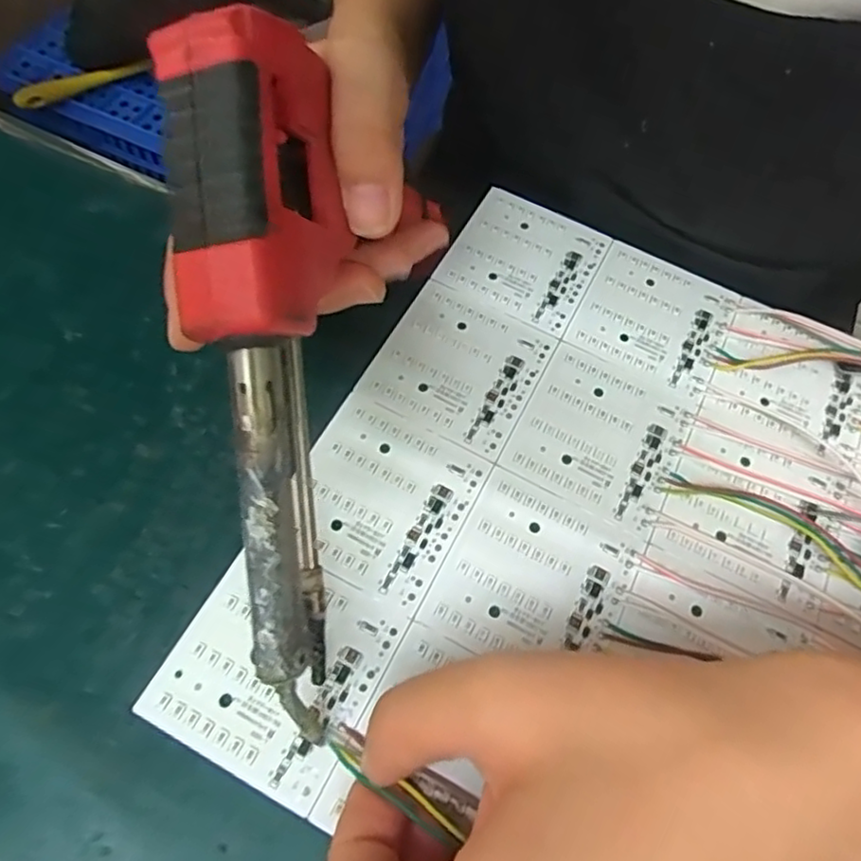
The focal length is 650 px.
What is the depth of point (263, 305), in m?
0.155
